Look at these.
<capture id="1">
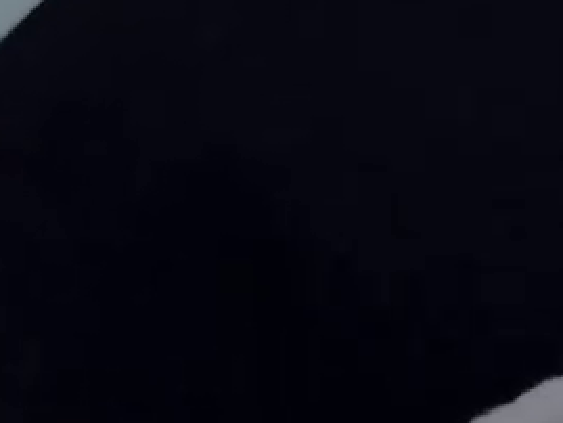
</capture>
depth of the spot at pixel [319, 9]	32.7 centimeters
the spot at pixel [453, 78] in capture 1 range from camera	30.5 centimeters
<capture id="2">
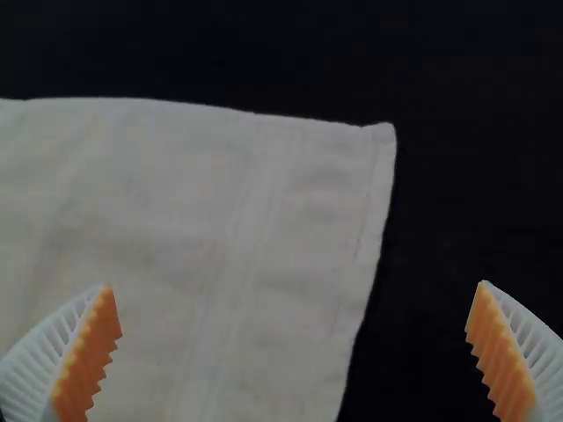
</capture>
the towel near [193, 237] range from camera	29.3 centimeters
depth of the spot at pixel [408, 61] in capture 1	31.1 centimeters
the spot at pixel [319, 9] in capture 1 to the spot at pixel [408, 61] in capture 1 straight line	3.4 centimeters
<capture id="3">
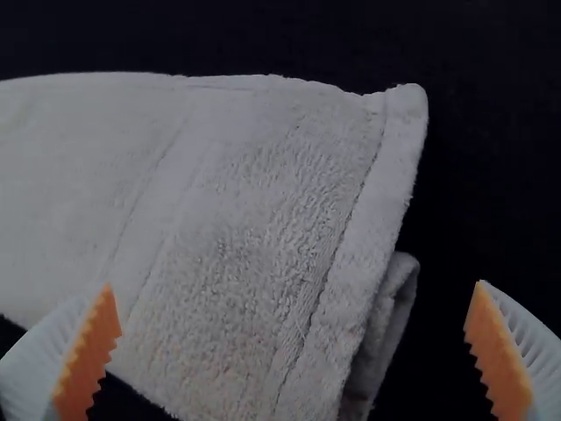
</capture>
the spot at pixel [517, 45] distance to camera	15.3 centimeters
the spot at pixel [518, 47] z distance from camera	15.3 centimeters
